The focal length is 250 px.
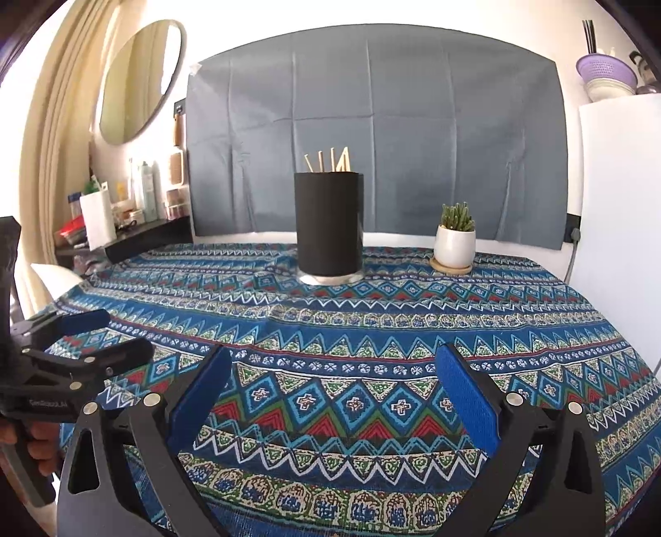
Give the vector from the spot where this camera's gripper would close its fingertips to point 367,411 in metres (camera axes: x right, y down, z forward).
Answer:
(0.026, 0.063, 0.036)

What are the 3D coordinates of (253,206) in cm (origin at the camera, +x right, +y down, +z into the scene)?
(-22.0, -19.4, 68.7)

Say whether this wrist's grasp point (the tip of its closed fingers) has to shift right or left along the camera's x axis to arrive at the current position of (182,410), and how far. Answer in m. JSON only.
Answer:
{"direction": "left", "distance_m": 0.048}

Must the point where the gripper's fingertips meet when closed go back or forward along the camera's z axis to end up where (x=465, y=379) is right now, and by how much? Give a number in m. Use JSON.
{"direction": "back", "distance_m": 0.051}

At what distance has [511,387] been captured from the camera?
163mm

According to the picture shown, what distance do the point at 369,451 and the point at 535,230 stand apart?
2.382ft

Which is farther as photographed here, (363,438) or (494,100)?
(494,100)

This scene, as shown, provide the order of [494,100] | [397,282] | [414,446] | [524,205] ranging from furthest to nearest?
[524,205] → [494,100] → [397,282] → [414,446]

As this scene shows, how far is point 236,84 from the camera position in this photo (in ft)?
1.822

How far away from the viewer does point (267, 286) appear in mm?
364

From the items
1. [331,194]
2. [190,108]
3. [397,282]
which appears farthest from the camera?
[190,108]

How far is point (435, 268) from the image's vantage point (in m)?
0.424

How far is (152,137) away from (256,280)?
788 millimetres

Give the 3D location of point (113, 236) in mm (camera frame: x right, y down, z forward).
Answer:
(-607, -107, 516)

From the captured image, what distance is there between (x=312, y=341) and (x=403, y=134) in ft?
1.764

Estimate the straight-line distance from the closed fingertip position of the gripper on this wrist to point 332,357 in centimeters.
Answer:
10.5

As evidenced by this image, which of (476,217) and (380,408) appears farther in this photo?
(476,217)

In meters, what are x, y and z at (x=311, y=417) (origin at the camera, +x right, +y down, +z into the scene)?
(-0.013, 0.102, 0.161)

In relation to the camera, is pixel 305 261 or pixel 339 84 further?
pixel 339 84

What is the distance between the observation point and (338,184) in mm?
333

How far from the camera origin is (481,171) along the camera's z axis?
0.525 metres

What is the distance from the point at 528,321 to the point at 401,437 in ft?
0.791

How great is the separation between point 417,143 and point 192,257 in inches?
23.71

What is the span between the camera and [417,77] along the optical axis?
0.469 m

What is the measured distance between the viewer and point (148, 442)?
4.3 cm

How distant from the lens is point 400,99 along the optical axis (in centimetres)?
50.4

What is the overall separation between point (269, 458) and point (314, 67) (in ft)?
2.509
